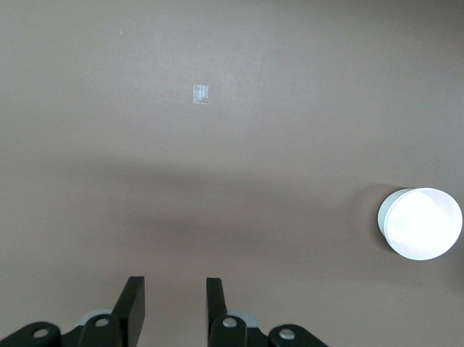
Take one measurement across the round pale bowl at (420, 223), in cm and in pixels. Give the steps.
Actual span ≈ 12.1 cm
Edge pixels: (420, 188), (420, 260)
Span in the image = 260 - 188 = 72 px
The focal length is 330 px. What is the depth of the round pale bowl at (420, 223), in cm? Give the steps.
Distance = focal length · actual span / span in the image = 330 · 12.1 / 72 = 55.5 cm
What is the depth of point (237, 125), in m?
0.547
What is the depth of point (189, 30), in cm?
52.5
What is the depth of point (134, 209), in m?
0.575
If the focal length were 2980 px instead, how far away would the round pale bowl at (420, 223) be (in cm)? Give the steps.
Distance = focal length · actual span / span in the image = 2980 · 12.1 / 72 = 500.8 cm
